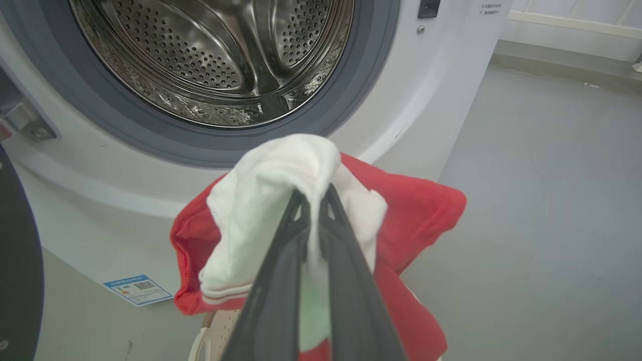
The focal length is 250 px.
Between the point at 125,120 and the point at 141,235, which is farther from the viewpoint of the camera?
the point at 141,235

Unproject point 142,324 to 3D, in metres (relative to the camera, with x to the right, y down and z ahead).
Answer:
(-0.352, 0.298, 0.474)

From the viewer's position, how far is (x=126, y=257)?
361 millimetres

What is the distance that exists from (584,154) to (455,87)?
0.84m

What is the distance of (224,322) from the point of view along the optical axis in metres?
0.37

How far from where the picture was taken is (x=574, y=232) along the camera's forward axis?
1.869 ft

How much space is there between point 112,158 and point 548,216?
0.90m

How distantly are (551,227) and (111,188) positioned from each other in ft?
2.90

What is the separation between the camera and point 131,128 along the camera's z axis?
0.845 feet

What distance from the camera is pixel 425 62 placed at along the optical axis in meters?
0.29

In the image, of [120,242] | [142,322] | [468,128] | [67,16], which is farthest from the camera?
[468,128]

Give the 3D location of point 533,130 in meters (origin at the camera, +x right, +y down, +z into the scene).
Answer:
(0.791, -0.161, 0.883)

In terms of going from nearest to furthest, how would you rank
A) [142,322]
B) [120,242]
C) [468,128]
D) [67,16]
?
1. [67,16]
2. [120,242]
3. [142,322]
4. [468,128]

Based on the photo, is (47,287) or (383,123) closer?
(383,123)

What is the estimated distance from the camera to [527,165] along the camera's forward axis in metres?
0.75

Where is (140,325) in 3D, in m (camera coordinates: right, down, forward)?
(-0.354, 0.300, 0.473)

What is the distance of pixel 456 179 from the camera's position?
0.73 metres

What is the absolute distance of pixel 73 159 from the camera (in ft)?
0.85

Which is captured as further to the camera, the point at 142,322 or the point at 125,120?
the point at 142,322

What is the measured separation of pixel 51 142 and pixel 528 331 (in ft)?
2.51

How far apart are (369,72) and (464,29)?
0.356 feet

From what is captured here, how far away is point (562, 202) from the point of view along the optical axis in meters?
0.64

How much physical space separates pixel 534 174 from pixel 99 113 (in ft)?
3.27
